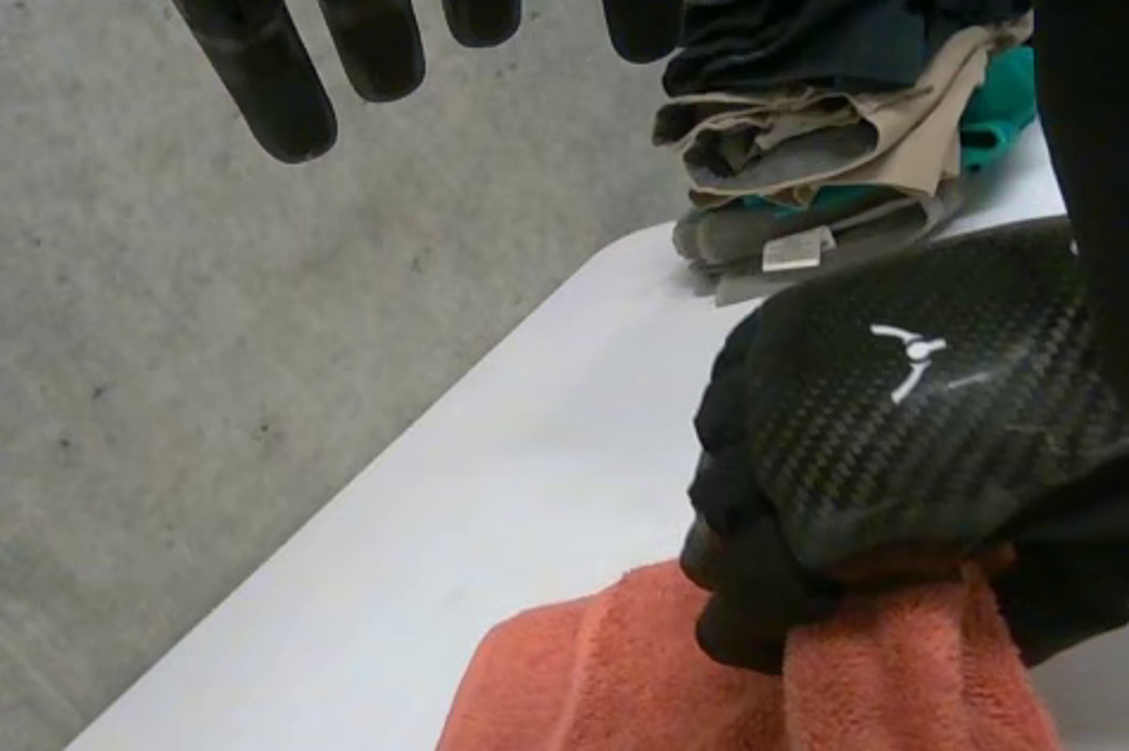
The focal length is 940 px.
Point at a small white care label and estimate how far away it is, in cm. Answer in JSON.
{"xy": [799, 250], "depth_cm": 63.1}
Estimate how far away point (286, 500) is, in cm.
71.0
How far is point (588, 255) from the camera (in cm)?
99.9
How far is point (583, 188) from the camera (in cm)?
100.6
